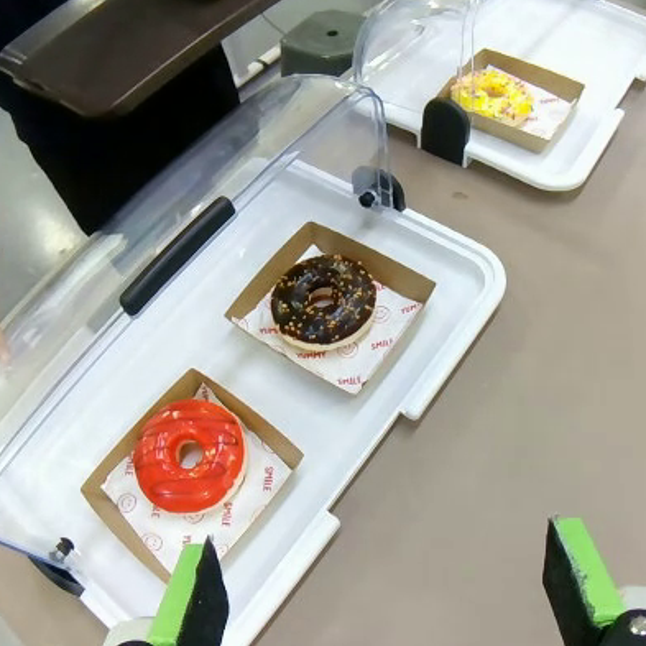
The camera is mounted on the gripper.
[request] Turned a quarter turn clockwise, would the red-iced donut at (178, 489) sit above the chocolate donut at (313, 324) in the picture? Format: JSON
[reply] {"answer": "yes"}
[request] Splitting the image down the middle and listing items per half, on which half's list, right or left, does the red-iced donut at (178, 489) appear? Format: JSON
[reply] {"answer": "left"}
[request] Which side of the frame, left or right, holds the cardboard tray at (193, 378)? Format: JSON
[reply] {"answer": "left"}
